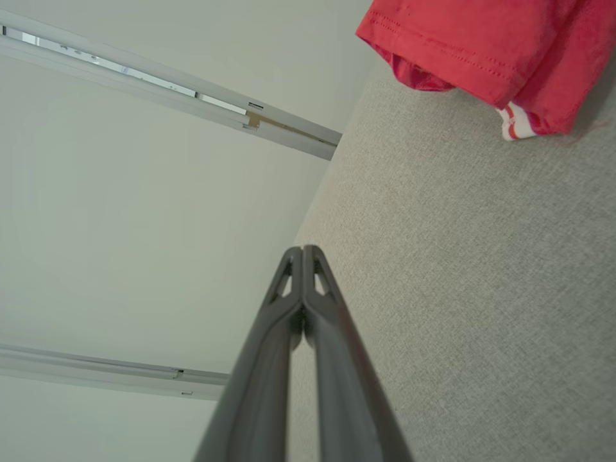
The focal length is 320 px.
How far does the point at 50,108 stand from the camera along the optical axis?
0.579 m

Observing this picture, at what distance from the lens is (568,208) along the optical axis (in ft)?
0.517

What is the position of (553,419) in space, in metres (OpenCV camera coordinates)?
(0.117, 0.090, 0.151)

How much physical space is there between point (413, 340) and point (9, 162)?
2.679 ft

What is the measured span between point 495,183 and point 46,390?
1.191 m

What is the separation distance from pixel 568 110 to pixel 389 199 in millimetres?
153

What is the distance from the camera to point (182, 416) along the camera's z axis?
40.83 inches

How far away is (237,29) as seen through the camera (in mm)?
580

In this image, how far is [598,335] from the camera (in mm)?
140

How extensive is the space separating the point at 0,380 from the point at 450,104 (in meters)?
1.238

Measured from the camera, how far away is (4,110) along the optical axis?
0.557 metres

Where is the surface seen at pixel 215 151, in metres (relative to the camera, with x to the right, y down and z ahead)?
(-0.199, -0.172, 0.677)

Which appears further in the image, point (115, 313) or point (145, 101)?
point (115, 313)

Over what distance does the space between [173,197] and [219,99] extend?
240 millimetres

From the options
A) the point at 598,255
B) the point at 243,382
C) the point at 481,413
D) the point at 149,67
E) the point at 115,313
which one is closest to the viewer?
the point at 243,382

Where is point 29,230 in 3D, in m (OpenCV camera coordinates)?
(-0.636, -0.001, 0.679)

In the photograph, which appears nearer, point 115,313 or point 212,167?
point 212,167

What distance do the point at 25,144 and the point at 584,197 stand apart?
84.7cm

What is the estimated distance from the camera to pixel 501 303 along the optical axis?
0.179 m

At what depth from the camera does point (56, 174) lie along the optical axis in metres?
0.640

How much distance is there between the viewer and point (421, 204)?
251 mm

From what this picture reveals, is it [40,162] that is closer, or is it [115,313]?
[40,162]

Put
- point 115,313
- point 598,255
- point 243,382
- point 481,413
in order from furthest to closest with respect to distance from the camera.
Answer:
1. point 115,313
2. point 481,413
3. point 598,255
4. point 243,382
